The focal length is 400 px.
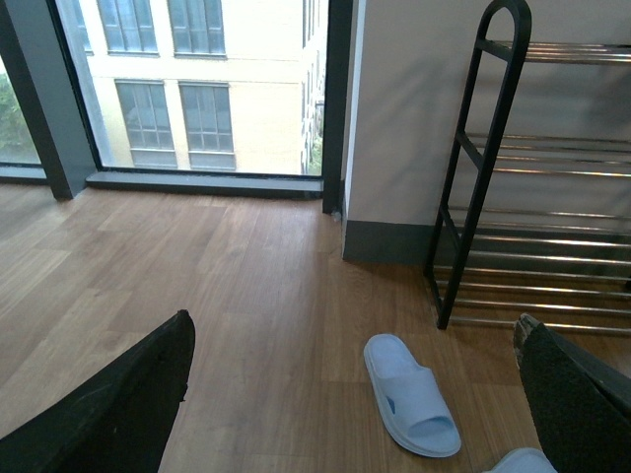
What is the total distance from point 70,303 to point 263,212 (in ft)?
1.860

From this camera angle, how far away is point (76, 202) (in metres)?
1.257

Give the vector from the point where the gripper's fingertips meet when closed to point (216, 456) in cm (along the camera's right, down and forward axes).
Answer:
(-15.4, 29.6, 47.2)

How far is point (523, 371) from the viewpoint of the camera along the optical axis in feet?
0.298

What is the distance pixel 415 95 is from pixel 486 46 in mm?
170

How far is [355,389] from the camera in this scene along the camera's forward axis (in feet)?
2.216

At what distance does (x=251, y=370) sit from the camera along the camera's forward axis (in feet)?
2.302

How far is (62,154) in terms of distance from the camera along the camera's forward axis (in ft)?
3.848

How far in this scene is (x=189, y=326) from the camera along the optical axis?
0.097m

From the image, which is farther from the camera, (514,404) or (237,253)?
(237,253)

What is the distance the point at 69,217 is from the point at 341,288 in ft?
2.850

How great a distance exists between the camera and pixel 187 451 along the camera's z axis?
58.1 centimetres

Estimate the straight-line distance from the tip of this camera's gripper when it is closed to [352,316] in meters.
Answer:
0.734

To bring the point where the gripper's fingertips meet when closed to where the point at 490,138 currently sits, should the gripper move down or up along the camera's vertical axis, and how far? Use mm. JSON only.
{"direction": "up", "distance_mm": 162}

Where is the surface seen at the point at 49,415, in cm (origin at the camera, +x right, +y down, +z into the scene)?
(-4.2, 2.8, 6.2)

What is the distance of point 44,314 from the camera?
0.821 m

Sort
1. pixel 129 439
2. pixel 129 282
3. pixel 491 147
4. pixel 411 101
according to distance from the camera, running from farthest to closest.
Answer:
pixel 129 282, pixel 411 101, pixel 491 147, pixel 129 439

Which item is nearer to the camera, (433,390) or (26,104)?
(433,390)

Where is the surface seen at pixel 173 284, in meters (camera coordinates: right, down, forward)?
(-0.327, 0.100, 0.903)

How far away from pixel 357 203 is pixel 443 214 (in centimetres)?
17.7

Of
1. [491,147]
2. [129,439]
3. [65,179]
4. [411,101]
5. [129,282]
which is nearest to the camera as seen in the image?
[129,439]

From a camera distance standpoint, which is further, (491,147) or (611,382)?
(491,147)

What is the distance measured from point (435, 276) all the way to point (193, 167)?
0.918 meters

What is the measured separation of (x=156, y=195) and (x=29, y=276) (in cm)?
46.0

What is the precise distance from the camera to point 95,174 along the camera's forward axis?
133.3cm

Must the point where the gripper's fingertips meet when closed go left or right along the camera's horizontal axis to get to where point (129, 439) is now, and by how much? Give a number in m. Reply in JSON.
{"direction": "left", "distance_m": 0.042}

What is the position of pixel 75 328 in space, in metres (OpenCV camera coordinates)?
(-0.483, 0.177, 0.786)
